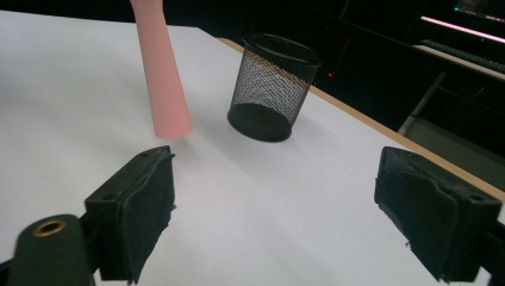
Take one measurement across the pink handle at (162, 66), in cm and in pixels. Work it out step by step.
Actual span: about 2.2 cm
Edge pixels: (145, 70), (175, 64)
Apparent span = sqrt((175 - 145)^2 + (70 - 64)^2) = 31 px
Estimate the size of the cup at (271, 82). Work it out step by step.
Actual span: about 12.5 cm
Edge pixels: (253, 137), (286, 40)
Apparent span = sqrt((286 - 253)^2 + (137 - 40)^2) = 102 px
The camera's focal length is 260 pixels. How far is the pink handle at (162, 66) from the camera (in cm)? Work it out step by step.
Distance = focal length * actual span / apparent span = 260 * 2.2 / 31 = 18.5 cm
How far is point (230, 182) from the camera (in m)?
0.226
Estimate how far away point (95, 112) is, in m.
0.257
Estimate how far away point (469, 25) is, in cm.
122.3
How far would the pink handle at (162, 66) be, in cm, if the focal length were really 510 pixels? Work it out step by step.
Distance = focal length * actual span / apparent span = 510 * 2.2 / 31 = 36.2 cm
